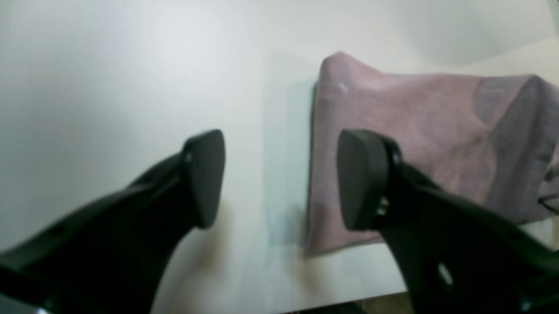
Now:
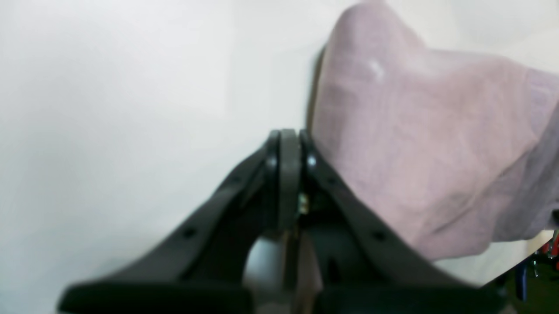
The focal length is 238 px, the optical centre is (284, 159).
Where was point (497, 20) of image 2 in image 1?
[446, 53]
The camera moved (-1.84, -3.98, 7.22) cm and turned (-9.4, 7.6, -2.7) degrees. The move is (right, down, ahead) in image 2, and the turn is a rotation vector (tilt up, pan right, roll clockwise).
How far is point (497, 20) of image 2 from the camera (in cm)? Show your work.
Same point in image 1: (446, 53)
Lens distortion: small
Without the rotation = (446, 53) rotated by (9.4, -7.6, 2.7) degrees = (420, 21)
Parallax in x = 420 − 497 = -77 px
Pixels from centre = 420 − 284 = 136 px
Depth = (focal length × move right − pixels from centre × move ahead) ÷ parallax = (238 × (-1.84) − 136 × 7.22) ÷ (-77) = (-437.92 − 981.92) ÷ (-77) = -1419.84 ÷ (-77) = 18.4 cm
